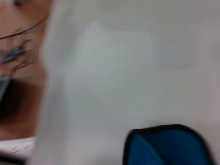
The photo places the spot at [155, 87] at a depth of 12.1 inches.
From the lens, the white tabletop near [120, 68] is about 13.2 inches away.
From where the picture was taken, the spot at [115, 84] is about 12.8 inches away.
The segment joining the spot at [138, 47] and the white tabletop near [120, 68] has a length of 2.0 inches.
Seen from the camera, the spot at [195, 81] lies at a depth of 11.7 inches.
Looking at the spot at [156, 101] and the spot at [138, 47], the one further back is the spot at [138, 47].
